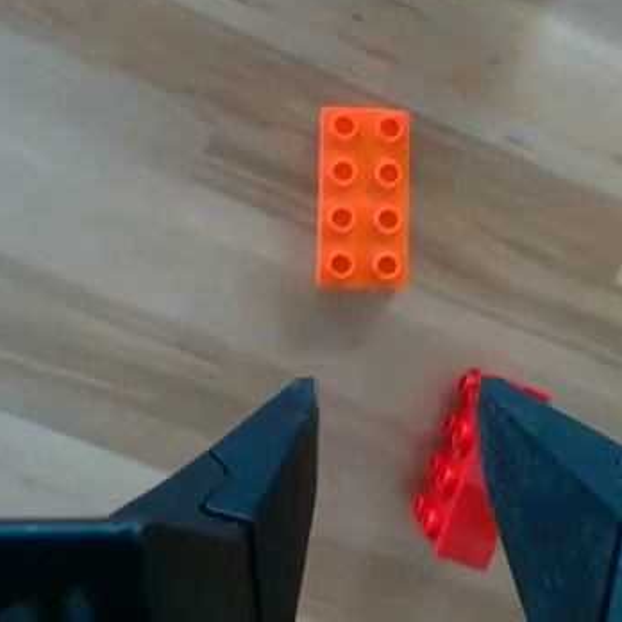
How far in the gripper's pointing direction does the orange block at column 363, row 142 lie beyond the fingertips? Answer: Around 4.6 in forward.
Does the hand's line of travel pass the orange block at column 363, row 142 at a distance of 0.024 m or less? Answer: No
